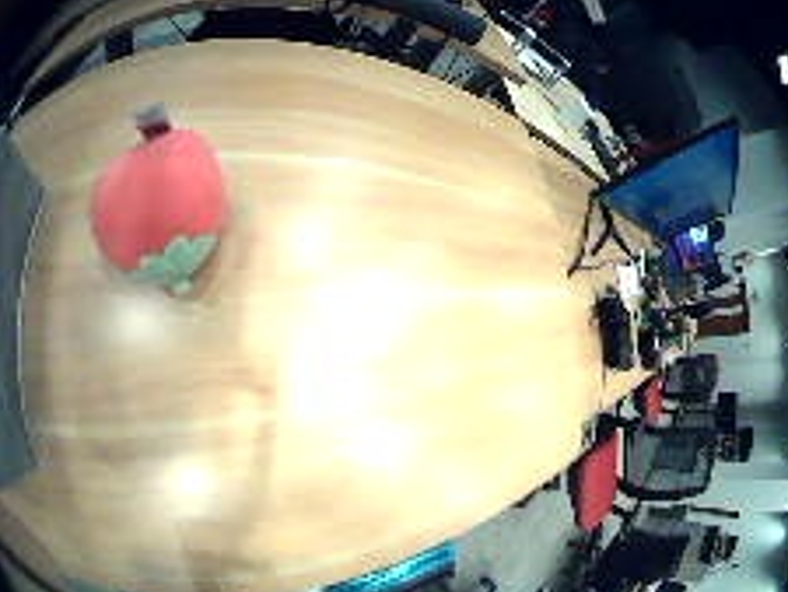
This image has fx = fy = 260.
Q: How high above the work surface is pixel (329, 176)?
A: about 0 millimetres
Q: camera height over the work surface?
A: about 259 millimetres
